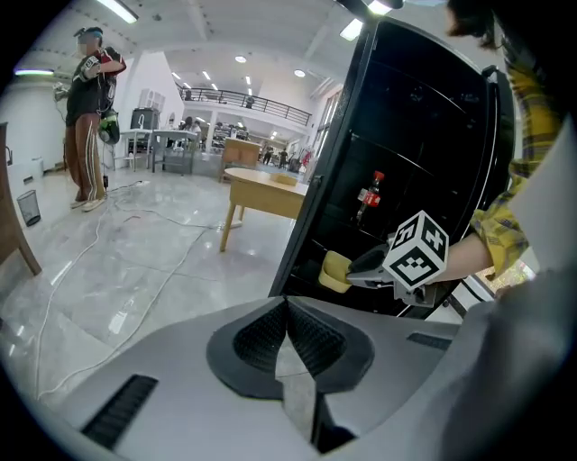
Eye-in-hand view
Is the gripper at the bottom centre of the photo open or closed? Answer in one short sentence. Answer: The gripper looks closed, with its jaws together at the tips.
Compare the depth of the wooden table at 265,188 and the container at 334,270. Which is farther? Format: JSON Answer: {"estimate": "wooden table"}
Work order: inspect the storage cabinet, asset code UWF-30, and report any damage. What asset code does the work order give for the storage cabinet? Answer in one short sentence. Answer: The work order gives the asset code UWF-30.
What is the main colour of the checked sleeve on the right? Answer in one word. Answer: Yellow
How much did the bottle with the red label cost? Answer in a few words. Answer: Can't tell from the photo.
